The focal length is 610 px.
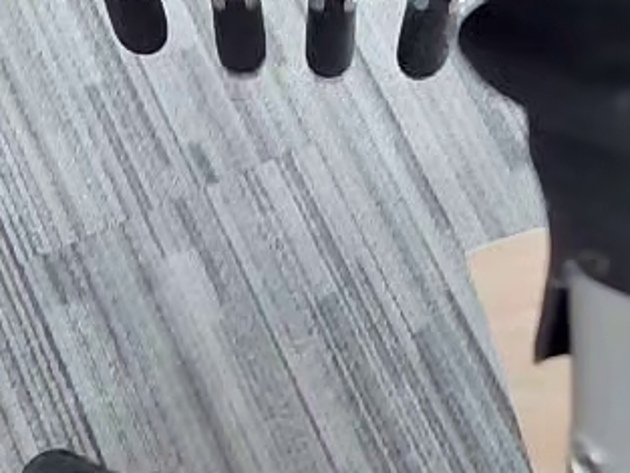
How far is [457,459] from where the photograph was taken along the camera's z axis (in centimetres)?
63.3

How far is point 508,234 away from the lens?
69.7cm

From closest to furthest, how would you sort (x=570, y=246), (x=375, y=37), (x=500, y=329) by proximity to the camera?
(x=570, y=246) < (x=500, y=329) < (x=375, y=37)

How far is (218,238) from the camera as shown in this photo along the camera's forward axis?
60.2 centimetres

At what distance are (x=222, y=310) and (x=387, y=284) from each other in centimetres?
17.3

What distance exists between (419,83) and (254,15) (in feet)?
1.84

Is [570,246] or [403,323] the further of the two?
[403,323]

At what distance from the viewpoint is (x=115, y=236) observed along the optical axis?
0.57m

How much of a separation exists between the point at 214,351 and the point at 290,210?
15.8 cm

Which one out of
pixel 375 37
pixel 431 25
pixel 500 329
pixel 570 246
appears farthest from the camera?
pixel 375 37

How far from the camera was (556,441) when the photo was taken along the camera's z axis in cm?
54.8

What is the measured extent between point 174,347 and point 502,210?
15.32 inches

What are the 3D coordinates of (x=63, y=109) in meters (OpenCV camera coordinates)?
(-0.243, -0.123, 0.580)

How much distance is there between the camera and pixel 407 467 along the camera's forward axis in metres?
0.62

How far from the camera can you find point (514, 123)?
726 mm

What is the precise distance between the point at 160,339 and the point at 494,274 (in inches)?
12.34

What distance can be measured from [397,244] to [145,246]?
0.26 meters

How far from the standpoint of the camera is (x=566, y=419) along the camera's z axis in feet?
1.73

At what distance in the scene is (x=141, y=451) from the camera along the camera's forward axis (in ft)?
1.81

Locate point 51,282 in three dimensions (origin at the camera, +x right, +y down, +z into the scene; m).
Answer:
(-0.236, 0.040, 0.552)

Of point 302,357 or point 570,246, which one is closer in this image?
point 570,246

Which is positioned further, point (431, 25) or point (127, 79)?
point (127, 79)

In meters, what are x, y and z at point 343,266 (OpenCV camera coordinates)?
(0.030, 0.030, 0.634)
